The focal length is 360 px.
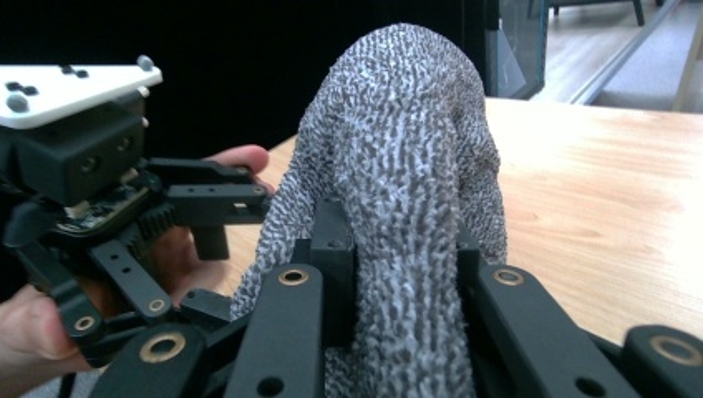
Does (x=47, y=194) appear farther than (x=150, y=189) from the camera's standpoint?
No

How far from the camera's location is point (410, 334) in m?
0.068

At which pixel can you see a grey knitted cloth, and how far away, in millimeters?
(403, 191), 78 millimeters

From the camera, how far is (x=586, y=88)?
1778 millimetres

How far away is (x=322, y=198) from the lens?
104mm

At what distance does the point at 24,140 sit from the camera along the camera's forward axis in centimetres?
12.7

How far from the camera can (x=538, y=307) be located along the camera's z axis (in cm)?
6.6

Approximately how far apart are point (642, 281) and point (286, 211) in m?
0.276

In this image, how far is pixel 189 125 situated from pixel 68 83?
96.0 cm

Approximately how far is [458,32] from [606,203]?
3.949 ft

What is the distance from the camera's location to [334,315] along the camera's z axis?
80mm

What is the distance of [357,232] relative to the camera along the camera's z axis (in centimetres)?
8.1

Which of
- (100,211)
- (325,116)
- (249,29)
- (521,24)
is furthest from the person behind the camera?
(521,24)

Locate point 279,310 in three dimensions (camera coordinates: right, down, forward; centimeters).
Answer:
(-1.3, 2.0, 6.4)

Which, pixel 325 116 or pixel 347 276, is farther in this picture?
pixel 325 116

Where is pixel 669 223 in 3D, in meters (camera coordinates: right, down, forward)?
(0.261, 0.020, 0.293)

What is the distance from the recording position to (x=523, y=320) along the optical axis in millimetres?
62

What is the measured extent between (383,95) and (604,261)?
0.277 m
